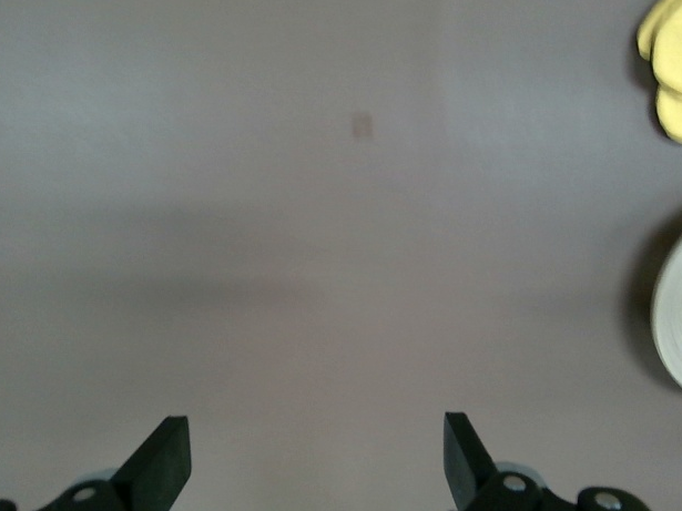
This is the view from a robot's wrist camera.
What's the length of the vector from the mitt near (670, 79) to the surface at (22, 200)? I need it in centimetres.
roughly 79 centimetres
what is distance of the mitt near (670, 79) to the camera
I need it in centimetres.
roughly 48 centimetres
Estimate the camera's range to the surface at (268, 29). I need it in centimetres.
roughly 50 centimetres
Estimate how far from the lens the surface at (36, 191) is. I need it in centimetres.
roughly 54 centimetres
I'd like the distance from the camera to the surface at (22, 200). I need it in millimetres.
roughly 545 millimetres
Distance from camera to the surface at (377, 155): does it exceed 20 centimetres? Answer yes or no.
yes
